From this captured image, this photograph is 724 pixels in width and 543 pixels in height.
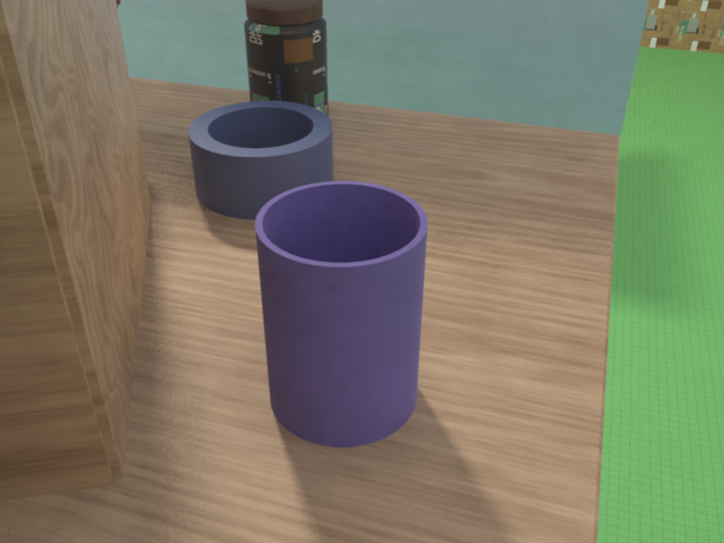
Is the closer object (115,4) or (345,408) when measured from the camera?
(345,408)

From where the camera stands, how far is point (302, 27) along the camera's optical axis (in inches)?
23.32

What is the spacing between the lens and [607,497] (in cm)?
126.3

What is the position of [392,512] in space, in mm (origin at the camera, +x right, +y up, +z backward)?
(13, -102, -313)

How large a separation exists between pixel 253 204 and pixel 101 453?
0.777 feet

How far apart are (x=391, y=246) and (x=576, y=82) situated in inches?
20.86

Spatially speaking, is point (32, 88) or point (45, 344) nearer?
point (32, 88)

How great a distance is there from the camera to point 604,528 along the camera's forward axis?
121.0 cm

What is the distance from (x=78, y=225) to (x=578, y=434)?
0.791 feet

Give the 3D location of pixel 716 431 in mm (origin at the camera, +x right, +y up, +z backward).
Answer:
(667, -300, -1393)

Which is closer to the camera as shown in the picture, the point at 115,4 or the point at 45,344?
the point at 45,344

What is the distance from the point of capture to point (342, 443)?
0.341m

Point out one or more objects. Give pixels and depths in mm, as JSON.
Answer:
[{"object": "mug", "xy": [342, 309], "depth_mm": 299}]

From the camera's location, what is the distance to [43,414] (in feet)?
0.969

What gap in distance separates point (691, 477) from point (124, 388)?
1.211m

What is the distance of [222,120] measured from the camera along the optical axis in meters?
0.554

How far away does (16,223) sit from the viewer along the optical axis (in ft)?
0.817

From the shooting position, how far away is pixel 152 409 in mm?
363
